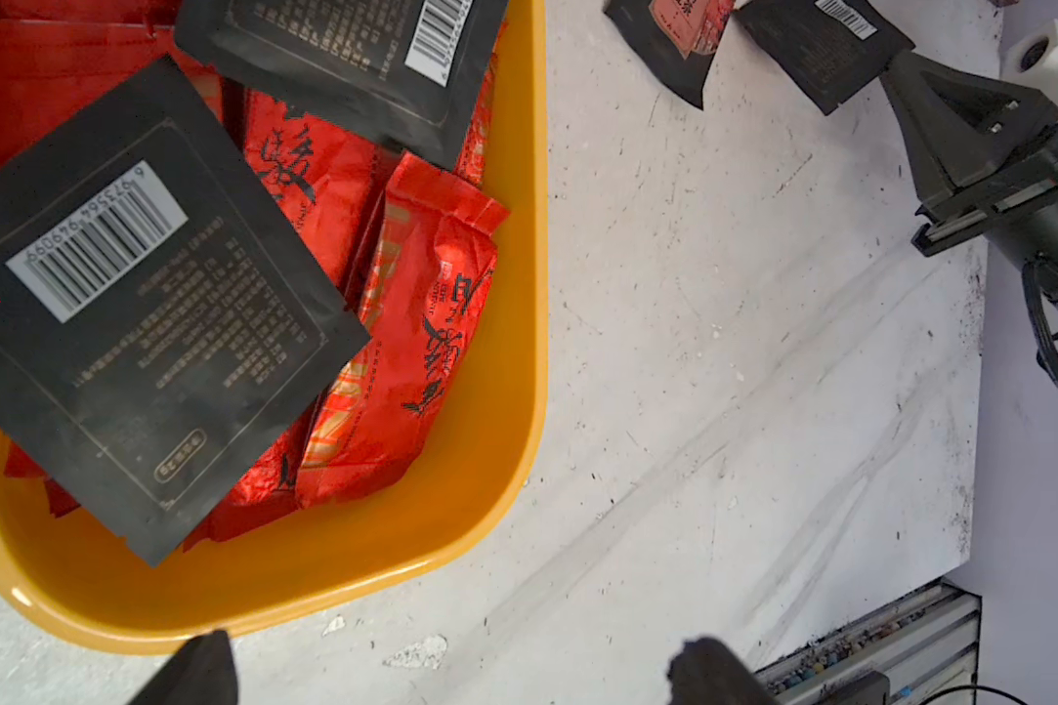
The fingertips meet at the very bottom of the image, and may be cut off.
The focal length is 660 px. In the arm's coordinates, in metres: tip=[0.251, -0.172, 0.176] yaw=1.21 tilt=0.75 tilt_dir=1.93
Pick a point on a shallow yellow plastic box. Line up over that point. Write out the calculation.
Shallow yellow plastic box: at (249, 589)
Spot straight below the gripper: (194, 460)
Offset right in the image ≈ 0.002 m
Offset up in the image ≈ -0.025 m
Image right, in the arm's axes = (cos(yaw), sin(yaw)) = (cos(1.21), sin(1.21)) = (0.353, 0.936)
Image up, in the arm's axes = (-sin(yaw), cos(yaw)) = (-0.936, 0.353)
Move = offset right × image right + offset up × image up = 0.002 × (0.353, 0.936) + (-0.025) × (-0.936, 0.353) = (0.024, -0.007) m
New position = tip + move = (0.251, -0.172) + (0.024, -0.007) = (0.275, -0.179) m
Length of the move = √(0.024² + (-0.007)²) = 0.025 m
Lined up before the move (within 0.02 m)? 0.025 ≥ 0.02, so no
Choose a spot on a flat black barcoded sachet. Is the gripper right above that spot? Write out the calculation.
Flat black barcoded sachet: at (108, 303)
Spot straight below the gripper: (194, 460)
Offset right in the image ≈ -0.034 m
Offset up in the image ≈ 0.050 m
Image right, in the arm's axes = (cos(yaw), sin(yaw)) = (cos(1.21), sin(1.21)) = (0.353, 0.936)
Image up, in the arm's axes = (-sin(yaw), cos(yaw)) = (-0.936, 0.353)
Move = offset right × image right + offset up × image up = -0.034 × (0.353, 0.936) + 0.050 × (-0.936, 0.353) = (-0.059, -0.014) m
New position = tip + move = (0.251, -0.172) + (-0.059, -0.014) = (0.192, -0.186) m
Length of the move = √((-0.059)² + (-0.014)²) = 0.061 m
Lined up (within 0.02 m)? 0.061 ≥ 0.02, so no
